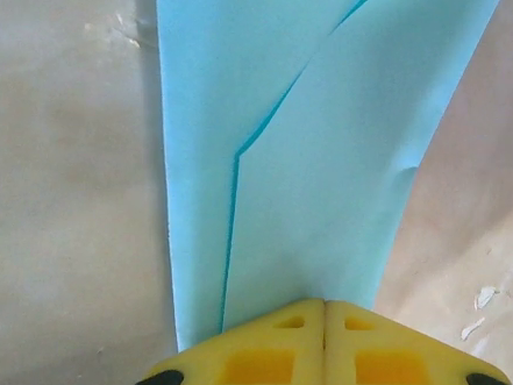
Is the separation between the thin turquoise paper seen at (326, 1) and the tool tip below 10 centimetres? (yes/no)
yes
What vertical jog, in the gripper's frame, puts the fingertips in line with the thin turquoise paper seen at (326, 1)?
up 6.1 centimetres
